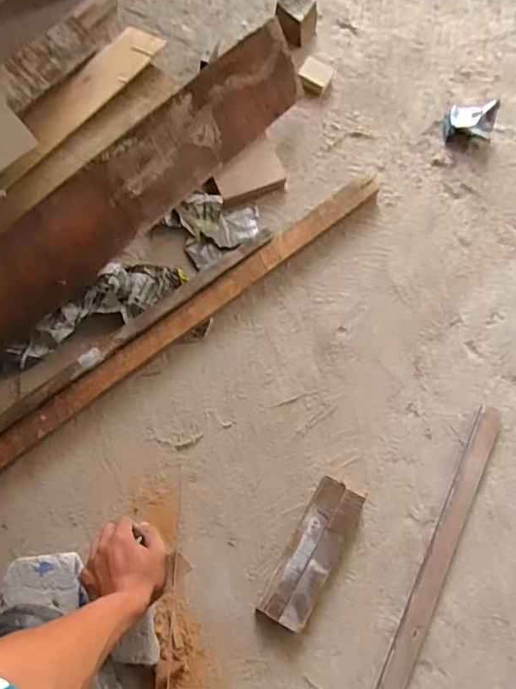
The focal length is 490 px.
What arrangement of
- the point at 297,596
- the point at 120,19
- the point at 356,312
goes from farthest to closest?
1. the point at 120,19
2. the point at 356,312
3. the point at 297,596

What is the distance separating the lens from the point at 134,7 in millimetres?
1030

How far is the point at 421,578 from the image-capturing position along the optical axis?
25.78 inches

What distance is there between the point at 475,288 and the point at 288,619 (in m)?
0.58

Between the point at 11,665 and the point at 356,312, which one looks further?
the point at 356,312

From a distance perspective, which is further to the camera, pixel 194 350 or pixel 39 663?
pixel 194 350

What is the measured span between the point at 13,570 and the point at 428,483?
0.57 meters

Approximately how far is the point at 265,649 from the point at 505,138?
924 mm

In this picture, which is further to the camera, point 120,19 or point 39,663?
point 120,19

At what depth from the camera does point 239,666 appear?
1.894 ft

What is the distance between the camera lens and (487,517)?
27.87 inches

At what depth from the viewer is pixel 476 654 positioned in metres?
0.63

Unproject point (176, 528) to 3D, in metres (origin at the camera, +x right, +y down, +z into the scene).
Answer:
(-0.111, 0.254, 0.628)

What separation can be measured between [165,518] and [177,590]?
0.10 metres

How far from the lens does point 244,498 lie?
0.67 m

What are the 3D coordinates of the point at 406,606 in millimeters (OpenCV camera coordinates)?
(198, 354, 635)

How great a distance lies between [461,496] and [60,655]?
1.905ft

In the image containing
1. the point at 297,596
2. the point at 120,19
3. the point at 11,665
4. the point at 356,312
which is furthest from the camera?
the point at 120,19

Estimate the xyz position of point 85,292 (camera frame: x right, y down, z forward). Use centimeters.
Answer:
(-26.7, -7.3, 74.7)

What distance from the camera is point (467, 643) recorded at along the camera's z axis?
633 millimetres

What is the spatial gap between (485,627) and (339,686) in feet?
0.70

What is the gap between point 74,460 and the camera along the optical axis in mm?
655

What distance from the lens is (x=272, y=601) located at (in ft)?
1.97
